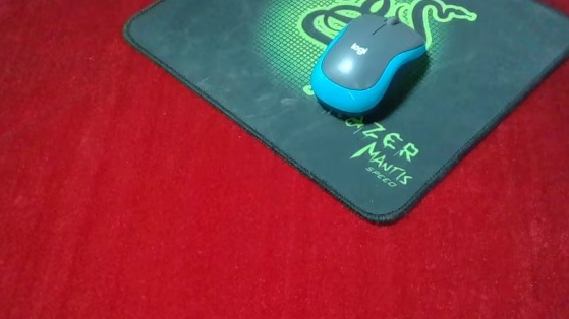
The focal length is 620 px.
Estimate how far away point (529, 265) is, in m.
0.379
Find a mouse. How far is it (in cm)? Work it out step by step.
Position in the image: (353, 73)
Endpoints: (324, 105), (401, 22)
Size in pixels = sqrt((401 - 324)**2 + (105 - 22)**2) = 113 px
True size ~ 8.3 cm
Depth = focal length * true size / size in pixels = 620 * 8.3 / 113 = 45.5 cm
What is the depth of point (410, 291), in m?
0.373
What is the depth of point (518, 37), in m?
0.474
